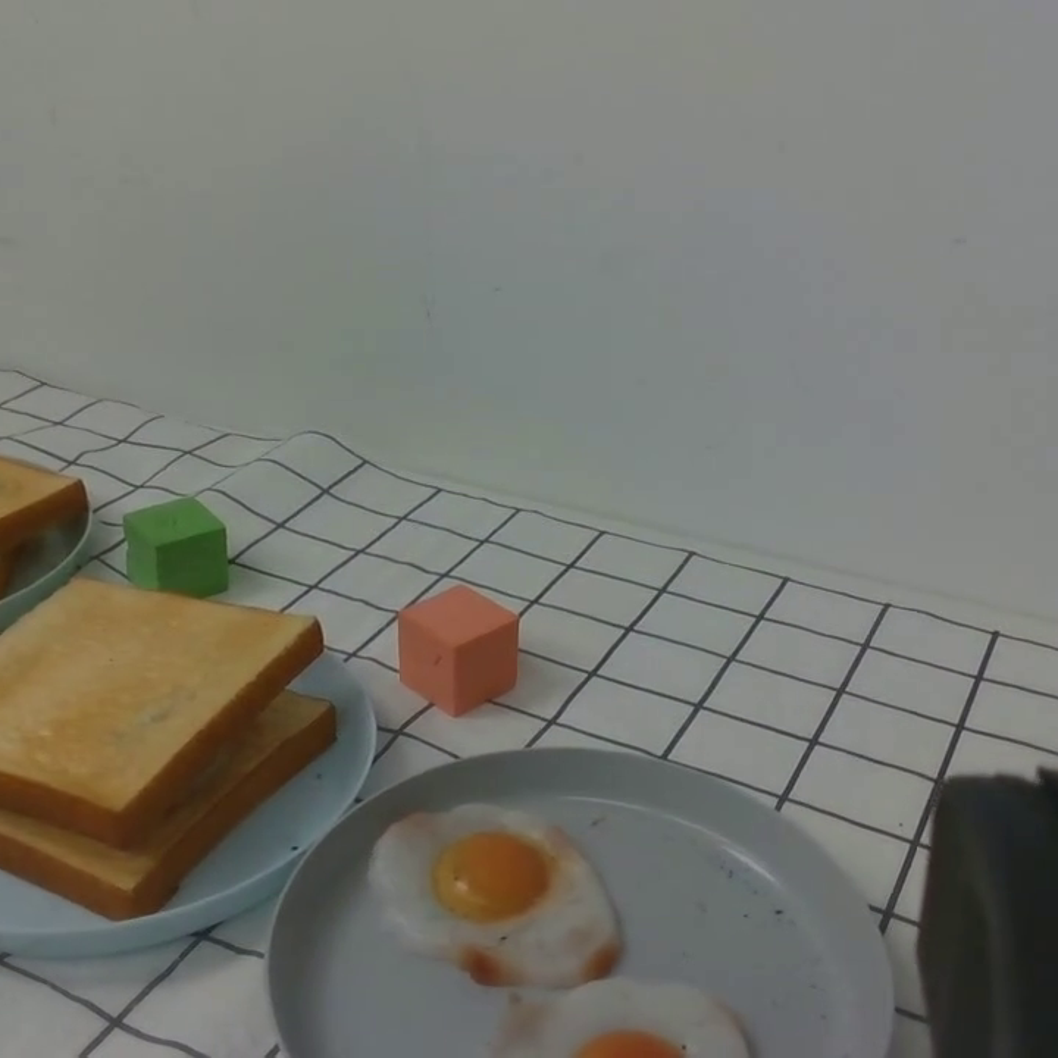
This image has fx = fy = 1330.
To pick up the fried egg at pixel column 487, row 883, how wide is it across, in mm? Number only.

76

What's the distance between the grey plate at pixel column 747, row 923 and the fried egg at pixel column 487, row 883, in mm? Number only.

85

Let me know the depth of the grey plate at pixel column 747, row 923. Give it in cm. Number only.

43.4

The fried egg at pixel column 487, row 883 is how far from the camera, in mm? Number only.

436

